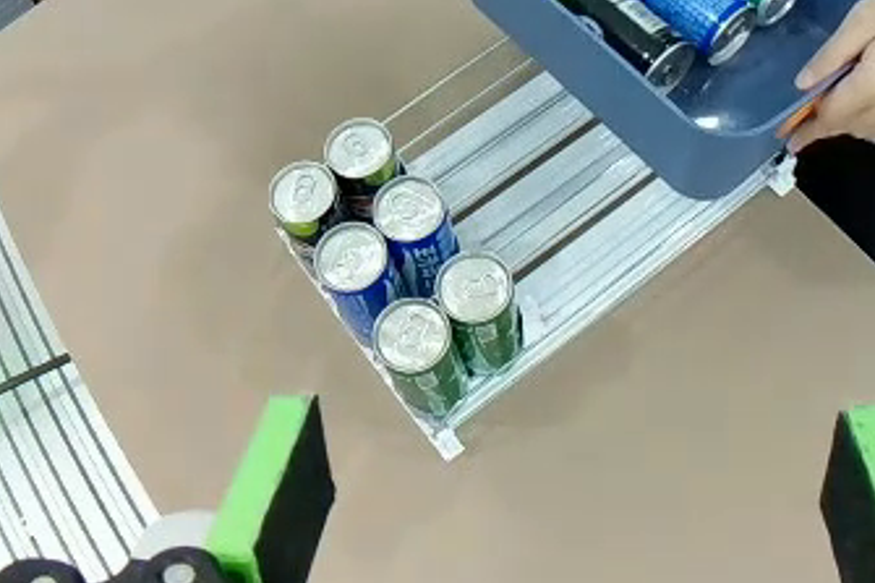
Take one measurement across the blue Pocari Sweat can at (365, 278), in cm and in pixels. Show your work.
True size ~ 4.7 cm
Edges: (332, 299), (390, 263)
Apparent size = sqrt((390 - 332)**2 + (299 - 263)**2) = 68 px
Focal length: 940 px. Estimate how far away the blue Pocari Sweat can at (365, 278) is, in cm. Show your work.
Distance from the camera = focal length * true size / apparent size = 940 * 4.7 / 68 = 65.0 cm
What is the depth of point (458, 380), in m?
0.664
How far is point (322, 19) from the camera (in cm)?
91.1
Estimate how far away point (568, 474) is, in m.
0.695
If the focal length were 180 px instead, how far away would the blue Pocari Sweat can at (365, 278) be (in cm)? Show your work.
Distance from the camera = focal length * true size / apparent size = 180 * 4.7 / 68 = 12.4 cm
